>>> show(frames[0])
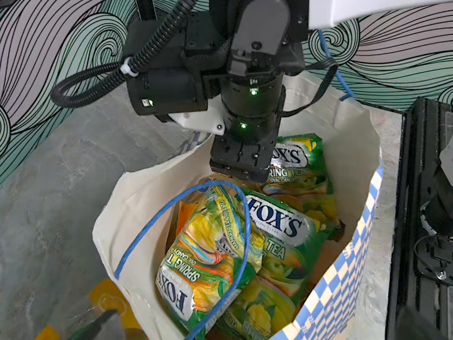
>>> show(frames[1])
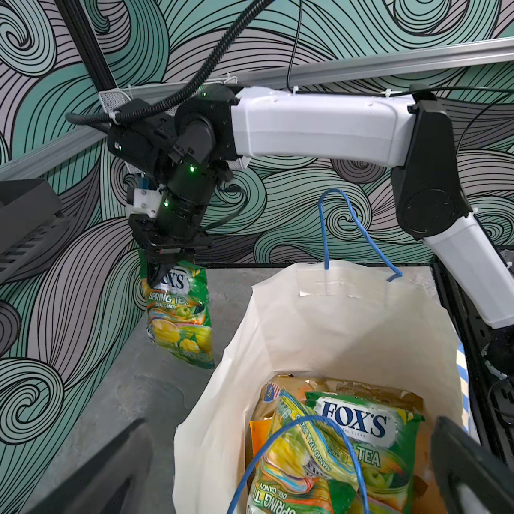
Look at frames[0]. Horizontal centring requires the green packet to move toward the left.
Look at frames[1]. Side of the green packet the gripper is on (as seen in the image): right
